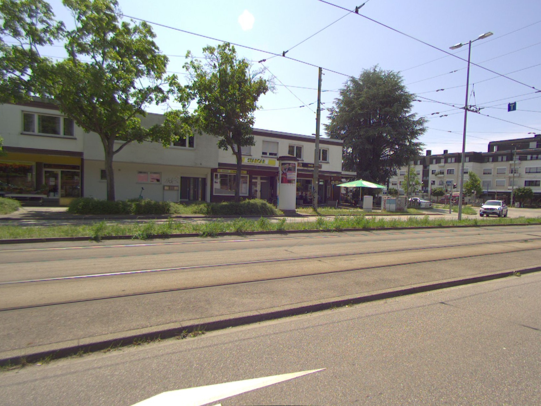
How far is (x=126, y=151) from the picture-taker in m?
25.7

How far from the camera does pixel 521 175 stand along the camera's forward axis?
238ft

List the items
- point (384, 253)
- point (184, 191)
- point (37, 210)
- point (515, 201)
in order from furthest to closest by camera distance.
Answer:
1. point (515, 201)
2. point (184, 191)
3. point (37, 210)
4. point (384, 253)

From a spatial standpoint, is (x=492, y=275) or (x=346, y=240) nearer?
(x=492, y=275)

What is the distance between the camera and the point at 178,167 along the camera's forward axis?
29.5 meters

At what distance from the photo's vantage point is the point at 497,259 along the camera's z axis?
8.17 meters

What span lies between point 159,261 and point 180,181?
2417 cm

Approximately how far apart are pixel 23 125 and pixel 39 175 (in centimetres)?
358

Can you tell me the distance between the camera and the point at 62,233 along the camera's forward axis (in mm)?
9184

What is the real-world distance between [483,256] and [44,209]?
19571mm

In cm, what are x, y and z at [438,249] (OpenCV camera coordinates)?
(479, 129, 933)

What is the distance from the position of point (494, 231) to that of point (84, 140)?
26.0m

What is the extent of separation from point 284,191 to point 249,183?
896 centimetres

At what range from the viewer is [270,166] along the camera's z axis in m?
31.8

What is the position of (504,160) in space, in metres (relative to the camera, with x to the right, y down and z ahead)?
(54.37, -9.49, 75.38)

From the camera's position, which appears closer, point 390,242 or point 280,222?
point 390,242

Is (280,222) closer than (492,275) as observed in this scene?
No

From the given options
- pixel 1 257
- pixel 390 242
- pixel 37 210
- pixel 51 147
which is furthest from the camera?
pixel 51 147

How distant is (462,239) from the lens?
11830 mm

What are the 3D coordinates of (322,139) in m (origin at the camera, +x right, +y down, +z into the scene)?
(5.48, -6.36, 34.60)

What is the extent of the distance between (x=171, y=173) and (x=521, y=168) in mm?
78147

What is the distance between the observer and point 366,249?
29.9ft

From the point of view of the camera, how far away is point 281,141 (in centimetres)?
3223
